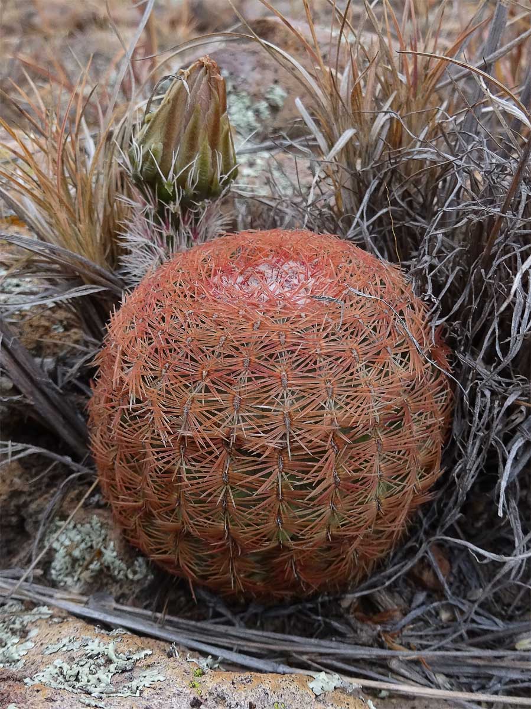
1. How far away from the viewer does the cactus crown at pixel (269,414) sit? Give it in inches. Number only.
6.6
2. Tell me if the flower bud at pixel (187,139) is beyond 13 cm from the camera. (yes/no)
yes
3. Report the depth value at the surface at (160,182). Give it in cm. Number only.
20.8
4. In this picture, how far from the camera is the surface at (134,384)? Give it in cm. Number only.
17.7
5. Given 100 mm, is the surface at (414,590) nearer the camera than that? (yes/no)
no
